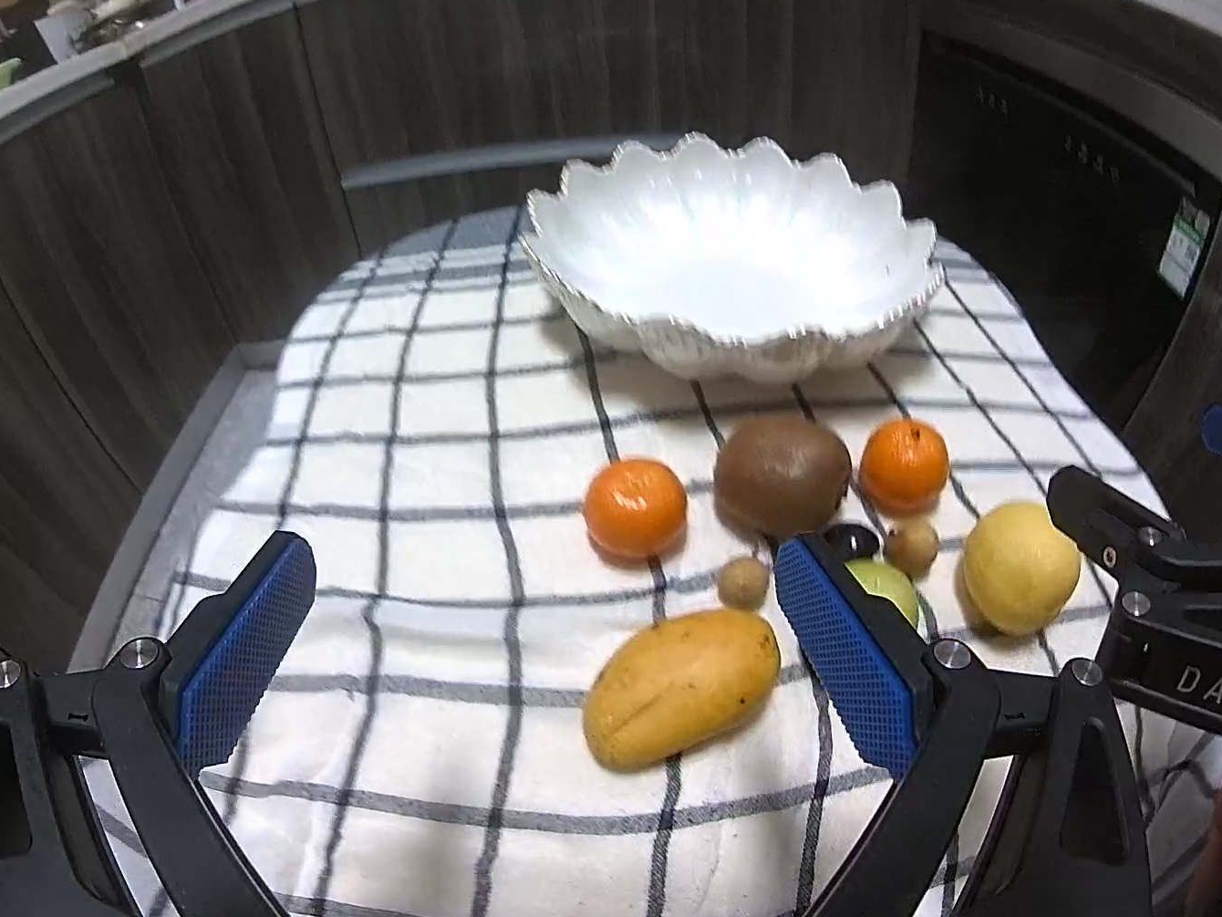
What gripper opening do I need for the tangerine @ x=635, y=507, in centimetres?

4.5 centimetres, roughly.

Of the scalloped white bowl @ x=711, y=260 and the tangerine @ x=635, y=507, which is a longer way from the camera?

Probably the scalloped white bowl.

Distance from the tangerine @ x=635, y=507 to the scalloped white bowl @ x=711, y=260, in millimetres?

I get 257 millimetres.

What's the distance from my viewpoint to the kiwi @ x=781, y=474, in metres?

Roughly 0.216 metres from the viewpoint.

